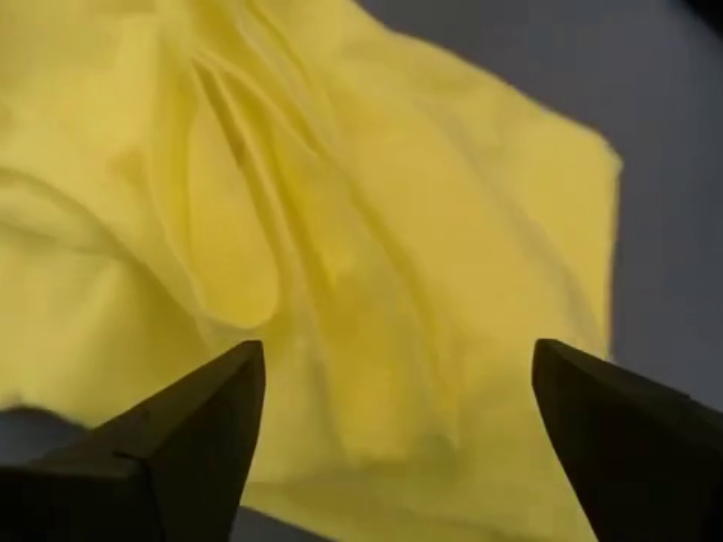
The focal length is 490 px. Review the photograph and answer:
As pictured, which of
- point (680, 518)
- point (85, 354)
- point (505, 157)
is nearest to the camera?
point (680, 518)

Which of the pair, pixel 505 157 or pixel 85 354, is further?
pixel 505 157

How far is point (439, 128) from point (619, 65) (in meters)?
0.20

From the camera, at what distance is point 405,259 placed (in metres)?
0.15

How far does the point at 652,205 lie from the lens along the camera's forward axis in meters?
0.27

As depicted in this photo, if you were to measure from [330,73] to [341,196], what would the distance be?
5.5 cm

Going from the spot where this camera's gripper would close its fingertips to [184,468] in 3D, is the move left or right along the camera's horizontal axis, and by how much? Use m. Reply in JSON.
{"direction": "left", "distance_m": 0.035}

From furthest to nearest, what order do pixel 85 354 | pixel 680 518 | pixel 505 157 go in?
pixel 505 157 > pixel 85 354 > pixel 680 518

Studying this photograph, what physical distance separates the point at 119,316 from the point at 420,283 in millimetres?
89

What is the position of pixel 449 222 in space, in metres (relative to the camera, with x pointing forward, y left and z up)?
(0.157, -0.028, 0.016)

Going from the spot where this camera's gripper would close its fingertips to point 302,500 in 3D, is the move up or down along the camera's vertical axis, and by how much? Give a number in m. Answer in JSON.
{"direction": "down", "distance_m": 0.048}

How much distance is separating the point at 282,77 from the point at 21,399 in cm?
13.0

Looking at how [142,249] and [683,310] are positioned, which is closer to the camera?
[142,249]

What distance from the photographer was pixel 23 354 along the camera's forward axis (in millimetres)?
139

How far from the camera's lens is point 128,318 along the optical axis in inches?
5.61

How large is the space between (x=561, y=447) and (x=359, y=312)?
0.07 metres

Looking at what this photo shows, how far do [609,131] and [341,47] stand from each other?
0.18 meters

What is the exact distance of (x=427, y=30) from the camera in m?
0.26

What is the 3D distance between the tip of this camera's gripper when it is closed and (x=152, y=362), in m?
0.08

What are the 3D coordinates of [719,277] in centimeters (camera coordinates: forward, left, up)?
(27.1, -20.1, -0.4)

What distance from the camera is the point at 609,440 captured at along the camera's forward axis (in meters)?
0.08

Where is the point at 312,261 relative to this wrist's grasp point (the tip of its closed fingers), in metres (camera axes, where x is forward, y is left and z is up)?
(0.041, 0.026, 0.023)

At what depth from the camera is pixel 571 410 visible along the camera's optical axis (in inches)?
3.51

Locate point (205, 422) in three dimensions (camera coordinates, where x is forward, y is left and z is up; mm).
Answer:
(74, 24, -23)

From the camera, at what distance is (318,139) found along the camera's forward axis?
164 mm

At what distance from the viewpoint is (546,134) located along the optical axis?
0.738ft
